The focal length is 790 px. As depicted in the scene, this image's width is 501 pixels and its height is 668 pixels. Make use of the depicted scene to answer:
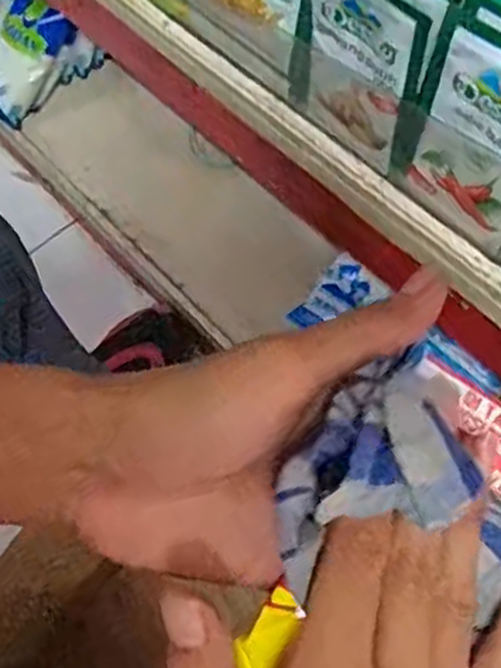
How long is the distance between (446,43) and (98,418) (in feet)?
0.65

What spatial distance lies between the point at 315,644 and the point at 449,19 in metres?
0.23

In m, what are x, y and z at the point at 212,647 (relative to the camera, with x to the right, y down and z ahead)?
(-0.011, 0.092, 0.243)

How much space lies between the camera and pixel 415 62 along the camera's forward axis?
0.32 metres

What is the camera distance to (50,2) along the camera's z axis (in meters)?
0.90

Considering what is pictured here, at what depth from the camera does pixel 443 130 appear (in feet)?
1.10

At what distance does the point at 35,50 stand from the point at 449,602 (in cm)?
82.4

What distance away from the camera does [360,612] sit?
0.25m

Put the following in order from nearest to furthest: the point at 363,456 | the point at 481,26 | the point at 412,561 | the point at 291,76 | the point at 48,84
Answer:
the point at 363,456, the point at 412,561, the point at 481,26, the point at 291,76, the point at 48,84

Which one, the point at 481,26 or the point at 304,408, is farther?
the point at 481,26

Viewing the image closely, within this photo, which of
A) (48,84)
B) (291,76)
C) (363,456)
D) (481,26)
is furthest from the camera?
(48,84)

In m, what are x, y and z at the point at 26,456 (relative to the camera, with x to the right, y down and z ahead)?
(-0.072, 0.039, 0.258)

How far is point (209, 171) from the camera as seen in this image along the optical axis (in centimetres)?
88.5

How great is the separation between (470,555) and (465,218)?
0.16 metres

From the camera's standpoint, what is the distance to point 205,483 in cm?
25.8

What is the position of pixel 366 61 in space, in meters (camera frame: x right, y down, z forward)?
(0.051, -0.119, 0.337)

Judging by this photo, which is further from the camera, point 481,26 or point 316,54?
point 316,54

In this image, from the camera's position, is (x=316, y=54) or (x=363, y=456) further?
(x=316, y=54)

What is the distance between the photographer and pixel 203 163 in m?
0.89

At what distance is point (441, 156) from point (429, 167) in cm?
1.1

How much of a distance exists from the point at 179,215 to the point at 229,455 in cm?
65.8

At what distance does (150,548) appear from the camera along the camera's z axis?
10.63 inches

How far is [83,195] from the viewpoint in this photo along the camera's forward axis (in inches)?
35.28
